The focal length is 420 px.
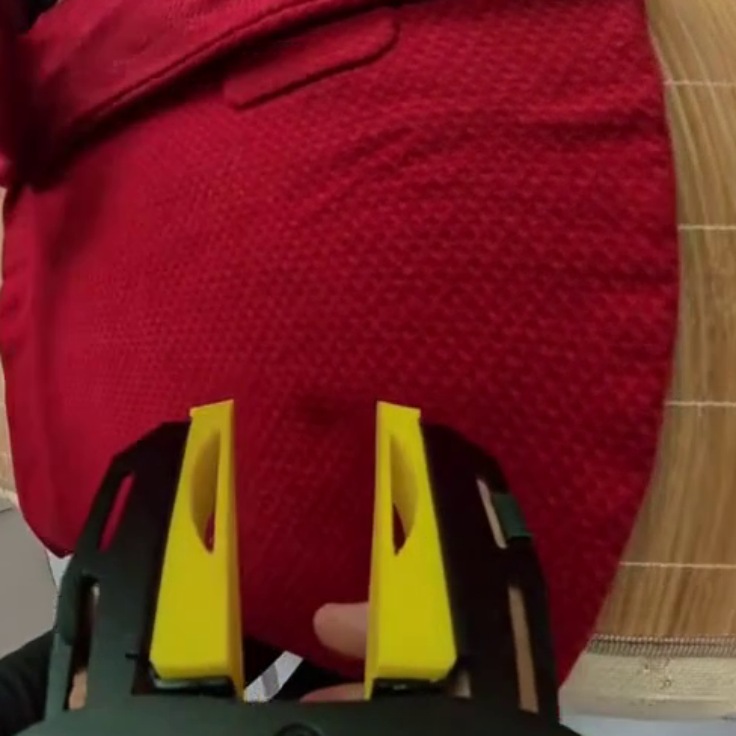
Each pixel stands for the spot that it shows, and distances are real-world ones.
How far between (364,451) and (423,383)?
0.042m

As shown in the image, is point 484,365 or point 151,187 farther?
point 151,187

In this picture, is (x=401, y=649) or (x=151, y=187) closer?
(x=401, y=649)

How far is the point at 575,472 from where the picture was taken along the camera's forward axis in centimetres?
15.1

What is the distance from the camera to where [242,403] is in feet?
0.710

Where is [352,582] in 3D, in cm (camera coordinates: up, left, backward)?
(-10.7, 0.6, -19.3)

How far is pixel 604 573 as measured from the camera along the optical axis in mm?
141

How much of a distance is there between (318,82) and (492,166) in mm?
102

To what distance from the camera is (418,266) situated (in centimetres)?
17.8

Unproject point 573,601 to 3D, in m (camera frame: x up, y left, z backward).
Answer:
(-0.091, -0.088, -0.146)

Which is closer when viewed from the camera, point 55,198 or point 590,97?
point 590,97

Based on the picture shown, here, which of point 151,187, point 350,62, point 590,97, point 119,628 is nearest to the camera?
point 119,628

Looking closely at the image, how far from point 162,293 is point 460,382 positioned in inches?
7.35

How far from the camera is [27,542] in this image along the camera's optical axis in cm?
146.5

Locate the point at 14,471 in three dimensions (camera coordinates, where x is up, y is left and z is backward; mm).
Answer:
(-106, 401, -359)

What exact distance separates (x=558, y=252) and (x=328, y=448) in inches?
5.20

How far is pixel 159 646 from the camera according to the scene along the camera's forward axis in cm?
5.2

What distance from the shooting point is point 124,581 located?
61 mm

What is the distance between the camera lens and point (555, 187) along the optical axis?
153 mm

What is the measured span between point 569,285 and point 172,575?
15.9cm

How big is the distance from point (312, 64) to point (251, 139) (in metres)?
0.053

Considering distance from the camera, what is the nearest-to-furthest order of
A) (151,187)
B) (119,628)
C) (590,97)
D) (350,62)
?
(119,628)
(590,97)
(350,62)
(151,187)

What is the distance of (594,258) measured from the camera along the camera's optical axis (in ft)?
0.486
